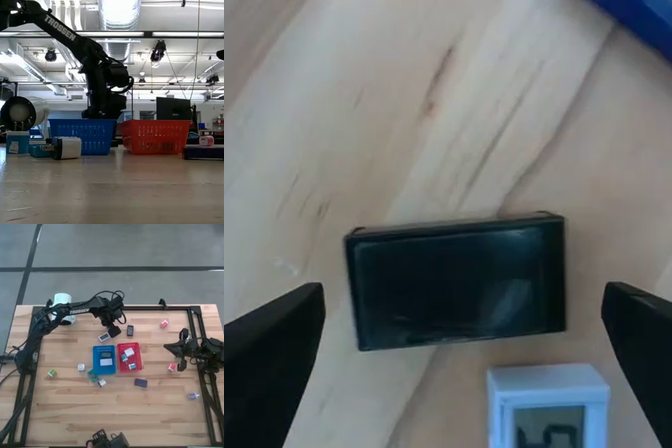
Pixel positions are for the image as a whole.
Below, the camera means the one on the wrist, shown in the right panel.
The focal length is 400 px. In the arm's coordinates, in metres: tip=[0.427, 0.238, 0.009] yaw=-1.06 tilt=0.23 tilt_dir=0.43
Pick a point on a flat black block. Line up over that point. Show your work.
Flat black block: at (456, 280)
Going straight down, the gripper lands at: (465, 296)
Gap right in the picture ~ -0.003 m
Gap up in the picture ~ 0.004 m
Picture right, in the arm's axes = (cos(yaw), sin(yaw)) = (cos(-1.06), sin(-1.06)) = (0.489, -0.872)
Picture up, in the arm's axes = (-sin(yaw), cos(yaw)) = (0.872, 0.489)
Move = gap right * picture right + gap up * picture up = -0.003 * (0.489, -0.872) + 0.004 * (0.872, 0.489) = (0.002, 0.005) m
Goal = tip + move = (0.427, 0.238) + (0.002, 0.005) = (0.429, 0.243) m
Distance to move = sqrt(0.002**2 + 0.005**2) = 0.005 m
Lined up to begin with (within 0.02 m)? 0.005 < 0.02, so yes
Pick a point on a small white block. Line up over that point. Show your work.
Small white block: at (547, 401)
Going straight down, the gripper lands at: (465, 296)
Gap right in the picture ~ 0.024 m
Gap up in the picture ~ -0.032 m
Picture right, in the arm's axes = (cos(yaw), sin(yaw)) = (cos(-1.06), sin(-1.06)) = (0.489, -0.872)
Picture up, in the arm's axes = (-sin(yaw), cos(yaw)) = (0.872, 0.489)
Move = gap right * picture right + gap up * picture up = 0.024 * (0.489, -0.872) + (-0.032) * (0.872, 0.489) = (-0.016, -0.037) m
Goal = tip + move = (0.427, 0.238) + (-0.016, -0.037) = (0.411, 0.201) m
Distance to move = sqrt((-0.016)**2 + (-0.037)**2) = 0.040 m
Lined up to begin with (within 0.02 m)? 0.040 >= 0.02, so no
